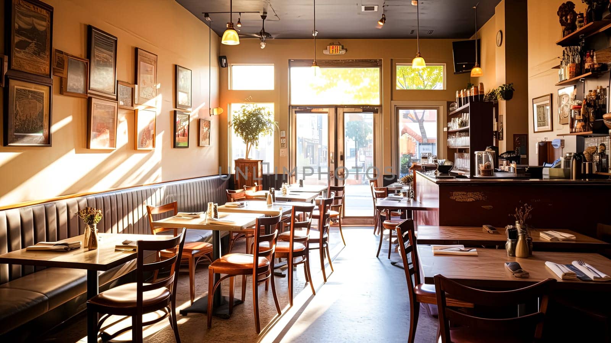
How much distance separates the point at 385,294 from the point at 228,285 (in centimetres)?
191

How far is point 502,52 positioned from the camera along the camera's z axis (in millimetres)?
7176

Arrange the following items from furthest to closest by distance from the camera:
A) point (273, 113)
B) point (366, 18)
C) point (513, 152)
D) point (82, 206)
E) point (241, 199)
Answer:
point (273, 113), point (366, 18), point (241, 199), point (513, 152), point (82, 206)

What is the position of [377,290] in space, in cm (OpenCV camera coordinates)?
(85, 140, 467)

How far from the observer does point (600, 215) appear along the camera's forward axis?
3.71 meters

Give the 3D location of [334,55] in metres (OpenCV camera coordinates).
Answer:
(0.69, -2.73, 9.32)

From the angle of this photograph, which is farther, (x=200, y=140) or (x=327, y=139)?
(x=327, y=139)

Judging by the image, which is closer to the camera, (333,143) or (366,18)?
(366,18)

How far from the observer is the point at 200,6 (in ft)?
23.6

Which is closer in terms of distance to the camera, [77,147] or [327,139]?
[77,147]

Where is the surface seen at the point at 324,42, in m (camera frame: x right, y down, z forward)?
(0.45, -3.03, 9.32)

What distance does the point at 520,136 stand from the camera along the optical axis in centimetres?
702

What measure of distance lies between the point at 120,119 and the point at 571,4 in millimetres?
5530

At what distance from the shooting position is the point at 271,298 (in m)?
4.43

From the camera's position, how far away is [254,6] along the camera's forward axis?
23.7 feet

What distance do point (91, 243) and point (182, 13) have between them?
5.37 meters

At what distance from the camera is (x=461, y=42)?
8.70 metres

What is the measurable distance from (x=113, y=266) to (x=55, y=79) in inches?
97.7

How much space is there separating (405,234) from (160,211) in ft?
9.23

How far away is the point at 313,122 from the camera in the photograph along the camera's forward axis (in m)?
9.49

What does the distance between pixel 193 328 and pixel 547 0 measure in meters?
5.92

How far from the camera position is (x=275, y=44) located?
9.30m

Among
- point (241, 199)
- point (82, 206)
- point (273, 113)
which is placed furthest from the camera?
point (273, 113)
